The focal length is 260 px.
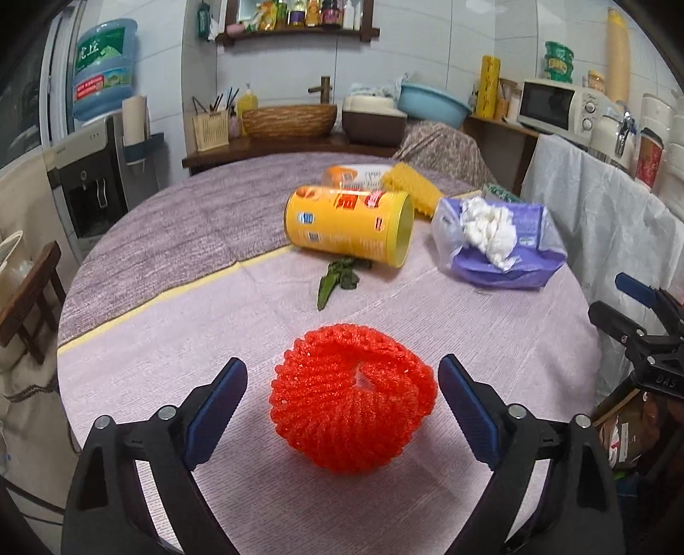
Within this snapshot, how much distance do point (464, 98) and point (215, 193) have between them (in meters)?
1.40

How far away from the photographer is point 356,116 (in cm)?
74.0

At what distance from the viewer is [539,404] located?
14.5 centimetres

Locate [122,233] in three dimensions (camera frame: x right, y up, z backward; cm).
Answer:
(-35.0, 8.3, -29.8)

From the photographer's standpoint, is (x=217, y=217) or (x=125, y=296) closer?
(x=125, y=296)

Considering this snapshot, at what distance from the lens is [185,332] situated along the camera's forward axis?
0.18 meters

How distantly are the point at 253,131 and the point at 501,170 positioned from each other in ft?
3.92

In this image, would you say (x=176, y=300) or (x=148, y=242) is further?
(x=148, y=242)

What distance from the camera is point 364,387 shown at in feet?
0.40

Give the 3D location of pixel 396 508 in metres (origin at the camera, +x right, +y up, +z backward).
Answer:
(0.028, -0.120, -0.101)

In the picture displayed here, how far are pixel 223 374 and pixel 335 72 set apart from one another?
4.480 feet

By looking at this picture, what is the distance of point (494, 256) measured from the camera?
22.6 centimetres

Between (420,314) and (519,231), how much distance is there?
0.17 metres

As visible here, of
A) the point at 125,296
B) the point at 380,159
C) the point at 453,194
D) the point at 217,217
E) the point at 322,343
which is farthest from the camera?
the point at 380,159

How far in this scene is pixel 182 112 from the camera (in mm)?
669

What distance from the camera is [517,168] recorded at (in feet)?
3.18

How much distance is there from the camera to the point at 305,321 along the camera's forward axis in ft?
0.66
